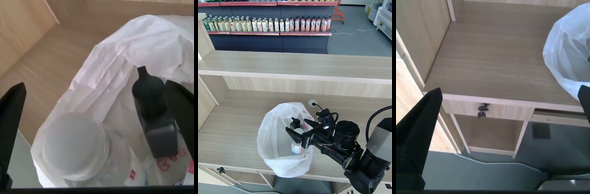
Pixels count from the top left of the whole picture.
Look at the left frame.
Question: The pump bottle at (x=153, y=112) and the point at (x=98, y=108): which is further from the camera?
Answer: The point at (x=98, y=108)

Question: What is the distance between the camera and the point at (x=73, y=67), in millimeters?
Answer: Approx. 449 mm

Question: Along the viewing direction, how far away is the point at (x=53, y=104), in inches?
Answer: Approx. 15.4 in

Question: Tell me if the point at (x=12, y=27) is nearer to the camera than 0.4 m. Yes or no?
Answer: No

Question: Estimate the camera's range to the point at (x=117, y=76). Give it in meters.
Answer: Approx. 0.338 m

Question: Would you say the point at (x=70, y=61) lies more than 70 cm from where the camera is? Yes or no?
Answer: No

